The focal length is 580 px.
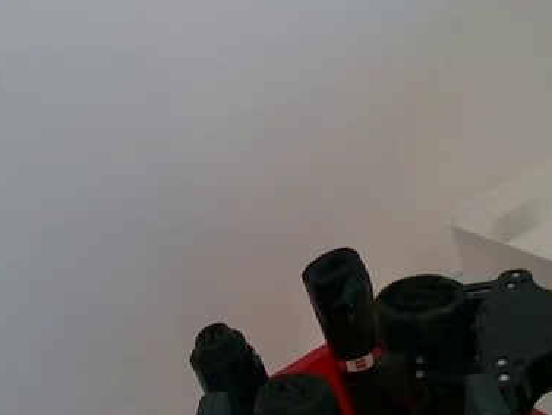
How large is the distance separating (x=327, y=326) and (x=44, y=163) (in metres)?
0.25

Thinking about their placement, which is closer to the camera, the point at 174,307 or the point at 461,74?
the point at 174,307

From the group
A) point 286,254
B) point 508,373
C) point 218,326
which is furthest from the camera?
point 286,254

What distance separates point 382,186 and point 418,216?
0.193ft

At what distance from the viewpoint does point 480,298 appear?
294mm

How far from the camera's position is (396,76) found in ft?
1.91

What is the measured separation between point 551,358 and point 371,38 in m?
0.40

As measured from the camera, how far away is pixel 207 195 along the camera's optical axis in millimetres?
522

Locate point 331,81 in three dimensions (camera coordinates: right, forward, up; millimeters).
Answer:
(54, 554, 121)

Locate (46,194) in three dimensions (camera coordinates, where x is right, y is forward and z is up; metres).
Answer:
(-0.180, 0.468, 0.010)

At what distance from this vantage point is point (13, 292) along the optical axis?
46.9 centimetres

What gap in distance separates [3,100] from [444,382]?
369 millimetres

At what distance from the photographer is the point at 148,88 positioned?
48.8 centimetres

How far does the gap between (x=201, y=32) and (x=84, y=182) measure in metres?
0.16

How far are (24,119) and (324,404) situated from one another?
32.2cm

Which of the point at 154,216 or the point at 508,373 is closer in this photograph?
the point at 508,373

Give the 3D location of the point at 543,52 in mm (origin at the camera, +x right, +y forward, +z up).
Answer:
(317, 658, 184)

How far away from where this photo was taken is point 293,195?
0.56 meters

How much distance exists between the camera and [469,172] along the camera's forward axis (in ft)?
2.11

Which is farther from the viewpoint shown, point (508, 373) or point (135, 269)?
point (135, 269)

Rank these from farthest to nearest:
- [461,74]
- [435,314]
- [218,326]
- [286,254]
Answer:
[461,74], [286,254], [218,326], [435,314]

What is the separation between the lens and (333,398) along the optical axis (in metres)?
0.28

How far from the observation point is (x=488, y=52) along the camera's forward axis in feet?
2.05
